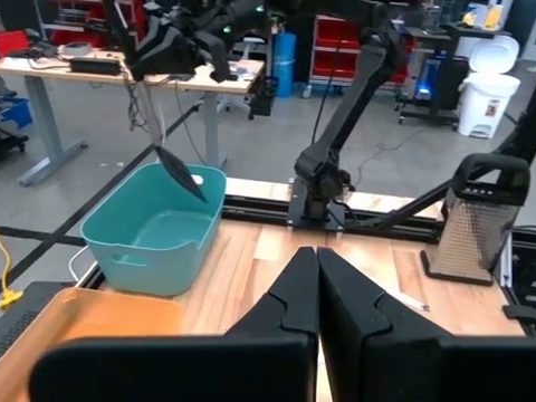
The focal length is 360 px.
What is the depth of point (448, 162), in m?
3.11
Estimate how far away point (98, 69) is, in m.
1.99
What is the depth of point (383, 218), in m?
0.78
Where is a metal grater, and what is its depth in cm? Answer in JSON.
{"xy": [482, 204], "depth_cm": 61.1}
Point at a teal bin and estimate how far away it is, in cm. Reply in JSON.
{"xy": [150, 229], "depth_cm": 75.7}
